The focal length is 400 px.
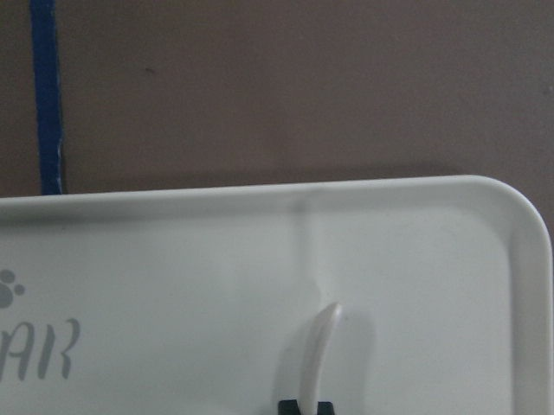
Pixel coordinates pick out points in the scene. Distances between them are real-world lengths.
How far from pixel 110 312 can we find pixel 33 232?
43mm

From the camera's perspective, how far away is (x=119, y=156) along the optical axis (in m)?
0.160

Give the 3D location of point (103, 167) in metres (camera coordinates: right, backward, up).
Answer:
(-0.069, -0.160, 0.017)

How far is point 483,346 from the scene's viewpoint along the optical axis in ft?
0.542

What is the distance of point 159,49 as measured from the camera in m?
0.160

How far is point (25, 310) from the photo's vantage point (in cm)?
15.8

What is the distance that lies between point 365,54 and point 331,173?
0.164 ft

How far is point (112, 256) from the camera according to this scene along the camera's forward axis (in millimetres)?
159

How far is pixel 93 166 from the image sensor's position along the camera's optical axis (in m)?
0.160

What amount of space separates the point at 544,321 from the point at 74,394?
190 millimetres

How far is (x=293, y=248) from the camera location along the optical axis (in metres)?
0.162

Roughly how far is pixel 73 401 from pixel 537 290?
0.191 meters

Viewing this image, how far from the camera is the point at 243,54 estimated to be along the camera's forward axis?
0.528ft

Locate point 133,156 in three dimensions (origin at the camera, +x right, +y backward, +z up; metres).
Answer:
(-0.057, -0.160, 0.021)

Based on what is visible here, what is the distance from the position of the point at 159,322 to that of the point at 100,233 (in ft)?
0.139

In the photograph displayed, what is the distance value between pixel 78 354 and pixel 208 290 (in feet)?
0.187

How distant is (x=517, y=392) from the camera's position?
0.166m

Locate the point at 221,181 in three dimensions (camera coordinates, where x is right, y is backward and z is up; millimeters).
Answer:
(-23, -162, 11)
